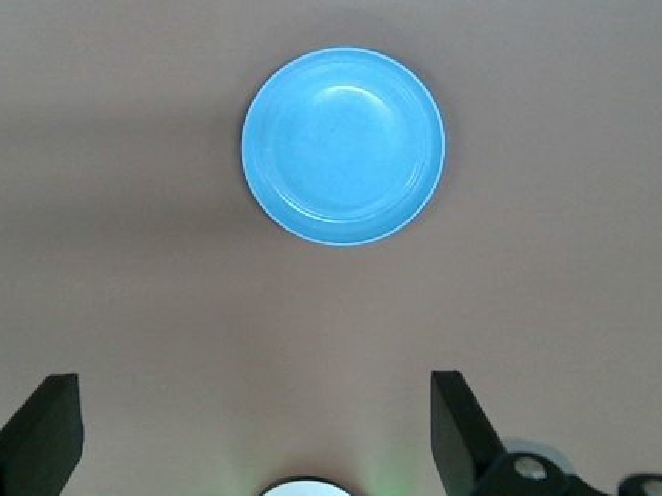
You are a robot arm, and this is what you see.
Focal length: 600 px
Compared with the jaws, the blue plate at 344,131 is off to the right.
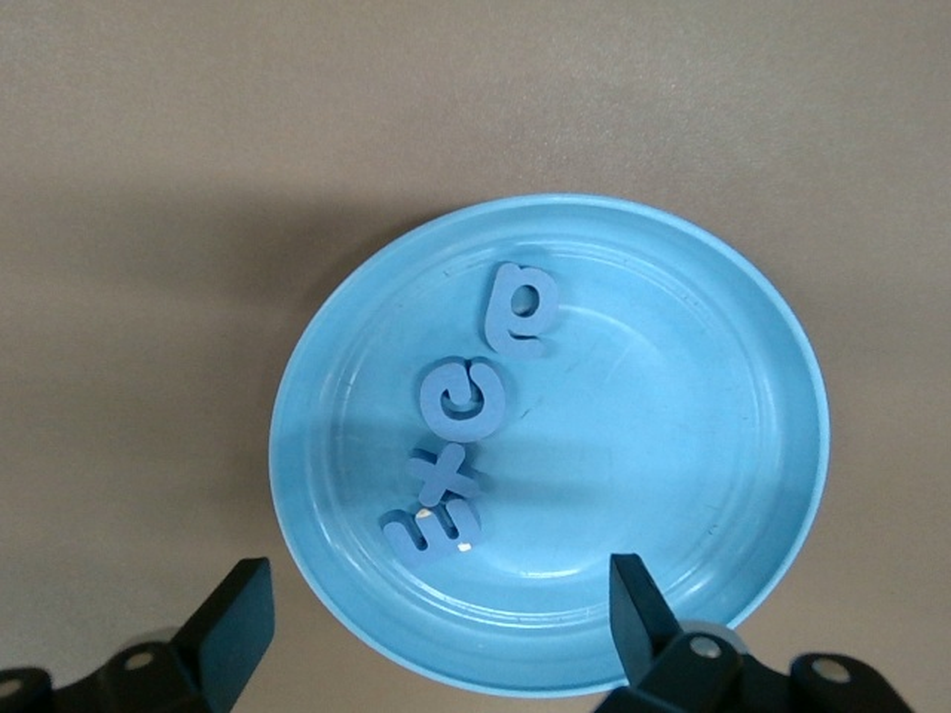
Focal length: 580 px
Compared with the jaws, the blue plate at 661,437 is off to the right.
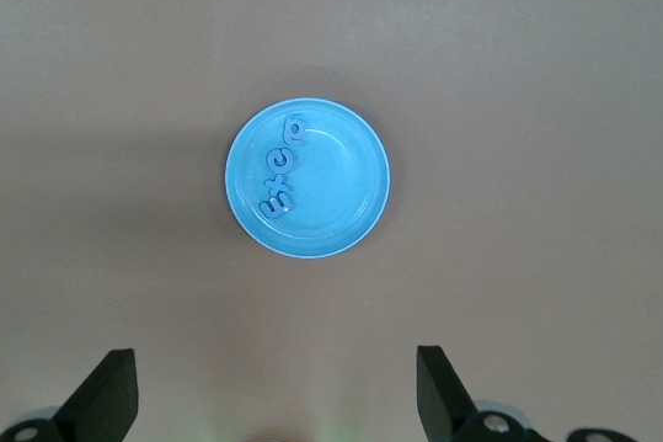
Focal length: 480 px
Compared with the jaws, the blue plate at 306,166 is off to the right.
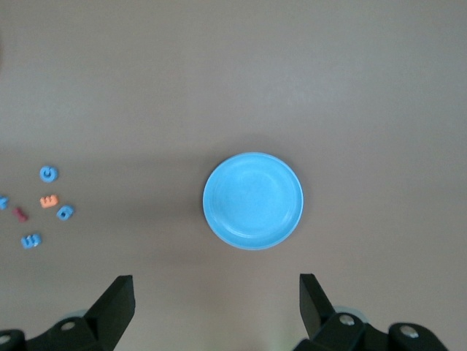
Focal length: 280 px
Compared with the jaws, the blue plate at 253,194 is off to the right.
